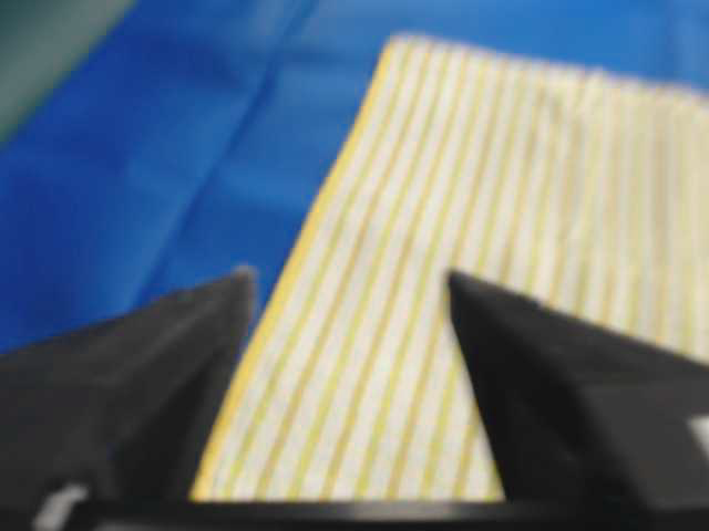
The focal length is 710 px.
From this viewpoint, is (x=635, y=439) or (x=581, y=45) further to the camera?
(x=581, y=45)

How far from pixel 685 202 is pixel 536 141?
96 millimetres

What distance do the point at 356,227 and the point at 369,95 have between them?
11.6cm

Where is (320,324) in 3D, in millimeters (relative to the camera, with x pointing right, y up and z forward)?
(-10, -32, 361)

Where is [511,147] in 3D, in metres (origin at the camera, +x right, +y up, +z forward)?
(0.108, 0.072, 0.444)

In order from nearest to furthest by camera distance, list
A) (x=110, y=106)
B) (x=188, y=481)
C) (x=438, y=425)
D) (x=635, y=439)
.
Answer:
1. (x=635, y=439)
2. (x=188, y=481)
3. (x=438, y=425)
4. (x=110, y=106)

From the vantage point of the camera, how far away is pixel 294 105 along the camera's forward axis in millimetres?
468

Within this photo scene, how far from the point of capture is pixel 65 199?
0.410 metres

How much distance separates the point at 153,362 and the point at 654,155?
412 mm

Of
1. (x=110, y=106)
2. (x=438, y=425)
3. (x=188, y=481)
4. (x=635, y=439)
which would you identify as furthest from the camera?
(x=110, y=106)

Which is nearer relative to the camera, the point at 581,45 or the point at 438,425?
the point at 438,425

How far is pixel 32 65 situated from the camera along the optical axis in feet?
1.515

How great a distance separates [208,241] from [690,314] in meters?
0.262

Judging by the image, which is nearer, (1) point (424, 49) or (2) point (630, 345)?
(2) point (630, 345)

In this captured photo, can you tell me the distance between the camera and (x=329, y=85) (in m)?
0.481

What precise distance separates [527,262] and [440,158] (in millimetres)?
92

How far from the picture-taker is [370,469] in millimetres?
312

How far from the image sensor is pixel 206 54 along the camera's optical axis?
19.48 inches

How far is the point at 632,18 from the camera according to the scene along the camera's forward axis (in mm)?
543

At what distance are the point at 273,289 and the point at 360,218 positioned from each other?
70 millimetres

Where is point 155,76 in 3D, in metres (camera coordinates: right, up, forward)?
(-0.126, 0.126, 0.479)

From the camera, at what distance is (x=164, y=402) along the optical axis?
11.2cm

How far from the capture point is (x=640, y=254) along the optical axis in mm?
390
